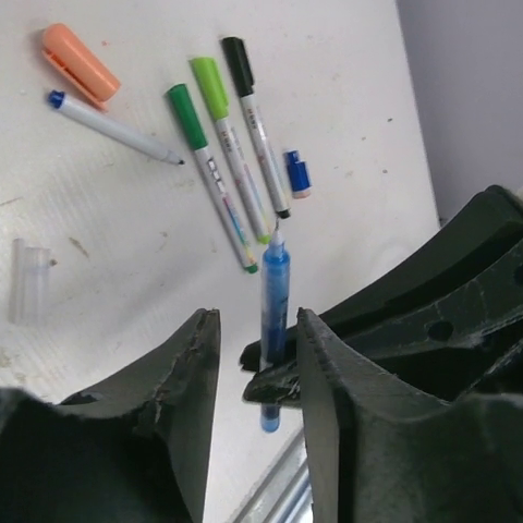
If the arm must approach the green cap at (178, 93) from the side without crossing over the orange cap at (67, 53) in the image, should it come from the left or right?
right

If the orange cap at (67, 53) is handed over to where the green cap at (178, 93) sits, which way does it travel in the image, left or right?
right

